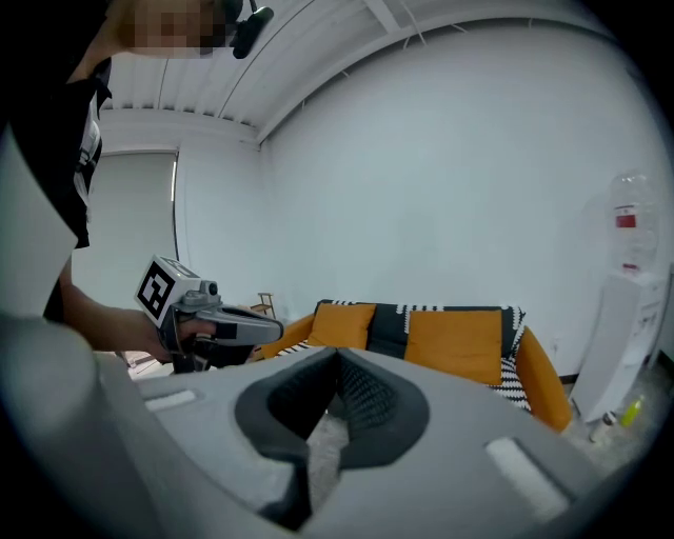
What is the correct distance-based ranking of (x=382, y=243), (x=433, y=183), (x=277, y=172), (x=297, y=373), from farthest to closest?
(x=277, y=172) → (x=382, y=243) → (x=433, y=183) → (x=297, y=373)

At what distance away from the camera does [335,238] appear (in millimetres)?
1318

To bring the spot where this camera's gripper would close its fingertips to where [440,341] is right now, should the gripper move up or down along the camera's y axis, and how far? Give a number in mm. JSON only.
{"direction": "down", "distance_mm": 337}

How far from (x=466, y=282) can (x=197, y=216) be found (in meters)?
2.267

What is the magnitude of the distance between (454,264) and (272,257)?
183.6cm

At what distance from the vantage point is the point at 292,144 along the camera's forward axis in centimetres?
143.7

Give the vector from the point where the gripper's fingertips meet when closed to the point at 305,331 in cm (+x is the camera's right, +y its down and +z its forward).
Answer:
(-27.8, 51.3, 126.9)

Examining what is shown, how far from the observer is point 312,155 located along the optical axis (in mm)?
1312

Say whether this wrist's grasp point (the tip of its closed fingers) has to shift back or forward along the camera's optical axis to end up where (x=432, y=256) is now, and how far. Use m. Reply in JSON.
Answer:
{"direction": "forward", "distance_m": 0.807}

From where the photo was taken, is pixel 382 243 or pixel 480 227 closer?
pixel 480 227

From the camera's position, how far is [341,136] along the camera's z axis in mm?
1109

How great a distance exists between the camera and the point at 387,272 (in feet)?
3.640

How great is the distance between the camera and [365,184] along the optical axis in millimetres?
1085

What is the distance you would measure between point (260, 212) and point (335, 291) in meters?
1.316

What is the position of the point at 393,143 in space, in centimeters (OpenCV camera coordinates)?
(38.9, -87.2, 90.3)

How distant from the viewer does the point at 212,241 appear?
4.397 feet

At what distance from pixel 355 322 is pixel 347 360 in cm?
104.9

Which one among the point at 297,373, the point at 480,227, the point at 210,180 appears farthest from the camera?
the point at 210,180

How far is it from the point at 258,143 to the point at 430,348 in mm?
2742

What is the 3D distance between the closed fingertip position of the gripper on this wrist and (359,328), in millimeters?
1019

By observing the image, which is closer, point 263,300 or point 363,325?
point 363,325

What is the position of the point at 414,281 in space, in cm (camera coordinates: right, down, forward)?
(51.8, 8.5, 100.4)

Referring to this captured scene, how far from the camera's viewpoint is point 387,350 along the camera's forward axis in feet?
3.245

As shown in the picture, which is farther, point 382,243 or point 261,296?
point 261,296

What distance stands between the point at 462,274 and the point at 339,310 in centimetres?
89.4

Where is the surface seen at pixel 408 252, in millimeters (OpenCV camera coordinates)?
(470, -112, 1000)

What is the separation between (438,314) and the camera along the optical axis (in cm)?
82.2
